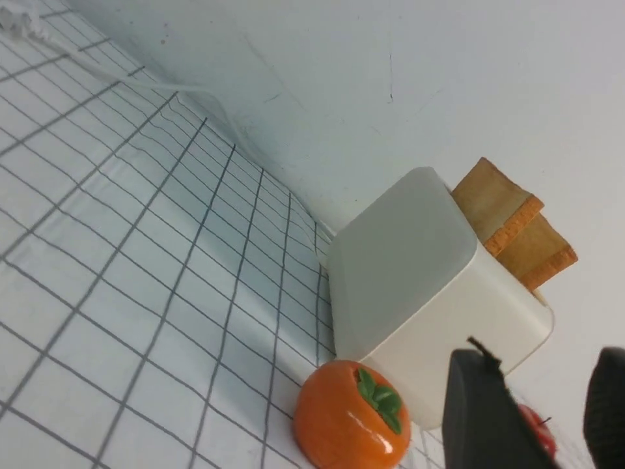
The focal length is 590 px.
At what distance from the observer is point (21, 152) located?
1.319ft

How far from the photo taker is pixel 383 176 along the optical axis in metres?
0.80

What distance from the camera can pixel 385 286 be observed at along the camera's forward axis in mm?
511

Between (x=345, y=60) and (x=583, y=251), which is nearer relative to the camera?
(x=345, y=60)

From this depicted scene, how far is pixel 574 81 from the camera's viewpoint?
741mm

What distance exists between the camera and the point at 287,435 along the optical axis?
39.0cm

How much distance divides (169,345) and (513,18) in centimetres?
57.8

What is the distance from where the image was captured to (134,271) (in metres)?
0.40

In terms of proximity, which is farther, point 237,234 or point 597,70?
point 597,70

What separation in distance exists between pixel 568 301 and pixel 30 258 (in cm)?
77.9

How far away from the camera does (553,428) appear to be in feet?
3.07

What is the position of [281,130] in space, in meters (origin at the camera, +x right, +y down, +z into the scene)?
(-0.041, -0.136, 0.772)

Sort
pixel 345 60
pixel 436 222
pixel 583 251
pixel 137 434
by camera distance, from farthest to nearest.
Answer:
1. pixel 583 251
2. pixel 345 60
3. pixel 436 222
4. pixel 137 434

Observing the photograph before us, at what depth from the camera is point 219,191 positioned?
23.88 inches

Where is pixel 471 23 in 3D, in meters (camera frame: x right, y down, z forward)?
(0.191, -0.254, 0.712)

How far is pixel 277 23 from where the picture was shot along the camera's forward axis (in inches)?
28.12

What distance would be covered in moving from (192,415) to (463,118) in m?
0.56

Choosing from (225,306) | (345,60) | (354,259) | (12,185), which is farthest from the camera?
(345,60)

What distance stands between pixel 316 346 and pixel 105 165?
23.2 cm

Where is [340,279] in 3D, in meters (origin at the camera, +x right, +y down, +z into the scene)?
(0.028, 0.045, 0.583)

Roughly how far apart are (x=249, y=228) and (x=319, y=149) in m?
0.23

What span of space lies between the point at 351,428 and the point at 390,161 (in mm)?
484
